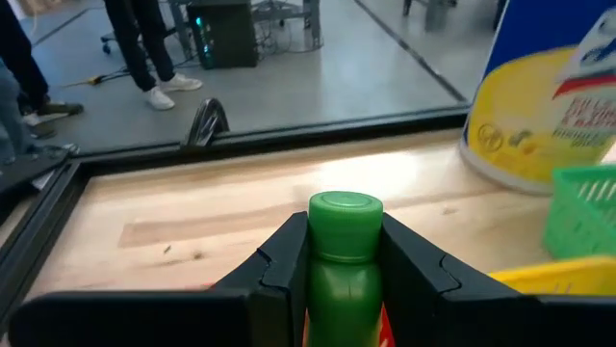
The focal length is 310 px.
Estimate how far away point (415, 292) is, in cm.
6.8
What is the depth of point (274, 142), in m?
0.316
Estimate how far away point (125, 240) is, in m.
0.244
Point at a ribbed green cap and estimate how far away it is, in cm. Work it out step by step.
Pixel: (345, 212)
Opposite edges: (311, 227), (380, 227)
Size in pixels = 380 - 311 = 69 px
Real size ≈ 2.0 cm
Distance = focal length · real size / size in pixels = 310 · 2.0 / 69 = 9.0 cm
